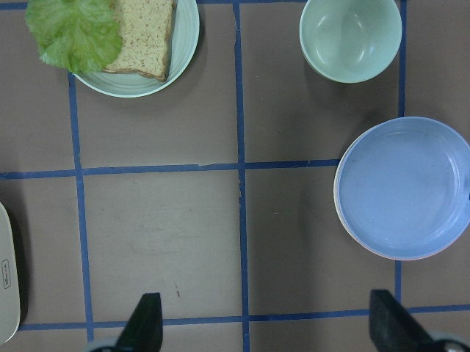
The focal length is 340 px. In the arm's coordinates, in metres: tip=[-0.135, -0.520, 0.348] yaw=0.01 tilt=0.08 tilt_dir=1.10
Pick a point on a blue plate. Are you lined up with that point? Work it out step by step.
Blue plate: at (402, 179)
Going straight down, the gripper lands at: (239, 204)
Error right in the image ≈ 0.243 m
Error up in the image ≈ 0.035 m
Image right, in the arm's axes = (cos(yaw), sin(yaw)) = (cos(0.01), sin(0.01)) = (1.000, 0.010)
Image up, in the arm's axes = (-sin(yaw), cos(yaw)) = (-0.010, 1.000)
Move = error right * image right + error up * image up = 0.243 * (1.000, 0.010) + 0.035 * (-0.010, 1.000) = (0.243, 0.037) m
Goal = tip + move = (-0.135, -0.520) + (0.243, 0.037) = (0.108, -0.483) m
Distance to move = sqrt(0.243^2 + 0.037^2) = 0.246 m
Lined up (within 0.02 m)? 0.246 >= 0.02, so no
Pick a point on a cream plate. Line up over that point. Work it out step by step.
Cream plate: at (126, 84)
Going straight down, the gripper lands at: (239, 204)
Error right in the image ≈ -0.157 m
Error up in the image ≈ 0.177 m
Image right, in the arm's axes = (cos(yaw), sin(yaw)) = (cos(0.01), sin(0.01)) = (1.000, 0.010)
Image up, in the arm's axes = (-sin(yaw), cos(yaw)) = (-0.010, 1.000)
Move = error right * image right + error up * image up = -0.157 * (1.000, 0.010) + 0.177 * (-0.010, 1.000) = (-0.159, 0.175) m
Goal = tip + move = (-0.135, -0.520) + (-0.159, 0.175) = (-0.294, -0.345) m
Distance to move = sqrt((-0.159)^2 + 0.175^2) = 0.236 m
Already lined up (within 0.02 m)? 0.236 >= 0.02, so no
